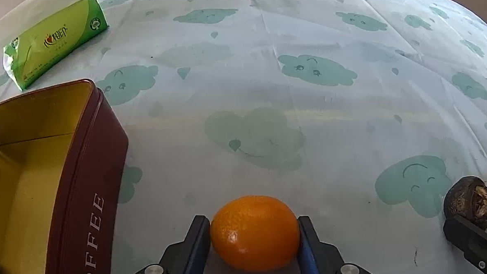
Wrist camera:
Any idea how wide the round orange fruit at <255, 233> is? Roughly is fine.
4 cm
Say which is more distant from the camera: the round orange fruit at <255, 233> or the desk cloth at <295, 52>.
the desk cloth
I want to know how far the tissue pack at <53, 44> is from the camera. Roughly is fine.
20 cm
